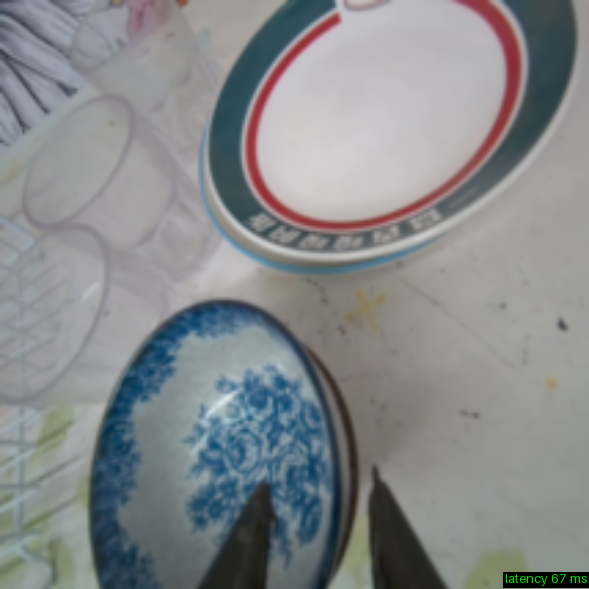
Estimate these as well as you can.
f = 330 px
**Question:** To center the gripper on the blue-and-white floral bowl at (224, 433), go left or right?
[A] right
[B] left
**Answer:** B

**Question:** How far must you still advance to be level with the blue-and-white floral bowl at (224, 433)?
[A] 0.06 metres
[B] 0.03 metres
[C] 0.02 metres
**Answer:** A

